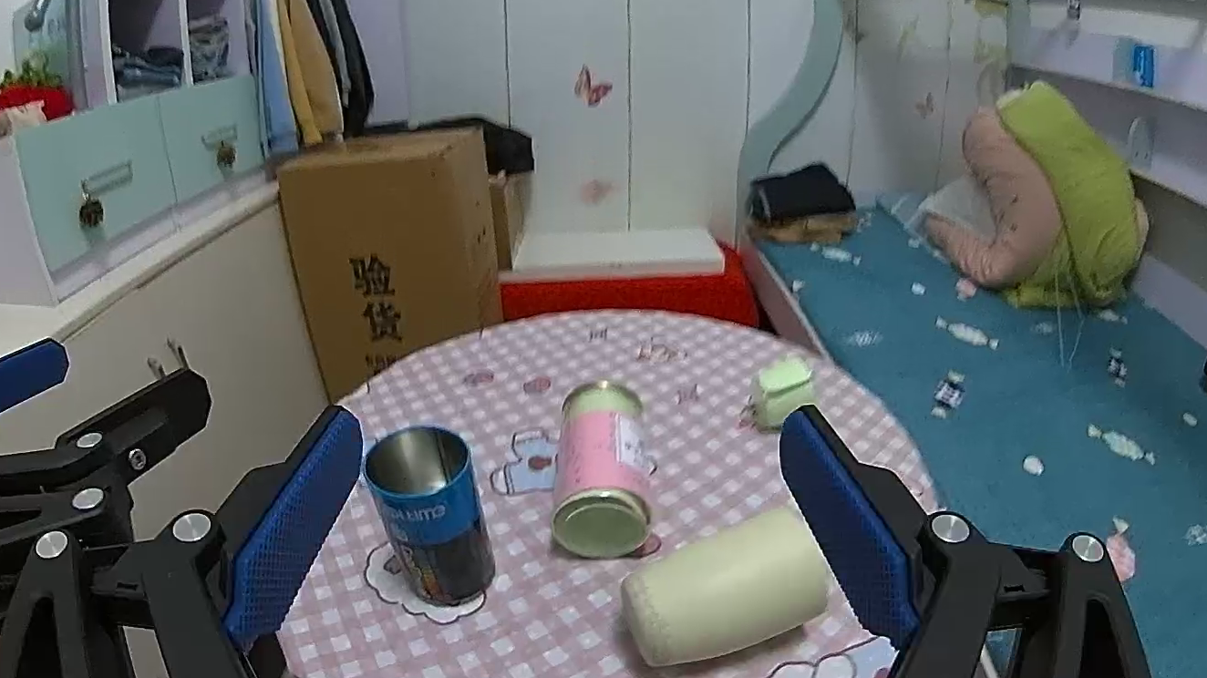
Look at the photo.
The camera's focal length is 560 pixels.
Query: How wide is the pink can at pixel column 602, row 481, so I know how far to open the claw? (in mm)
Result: 68 mm or so.
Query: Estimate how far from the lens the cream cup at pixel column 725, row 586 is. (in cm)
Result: Approximately 25.4 cm.
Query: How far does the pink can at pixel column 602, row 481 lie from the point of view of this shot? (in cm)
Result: 34.5 cm or so.
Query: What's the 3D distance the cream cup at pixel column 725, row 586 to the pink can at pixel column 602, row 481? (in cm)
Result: ~11.4 cm
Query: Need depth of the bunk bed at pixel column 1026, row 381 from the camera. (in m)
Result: 0.858 m, roughly.
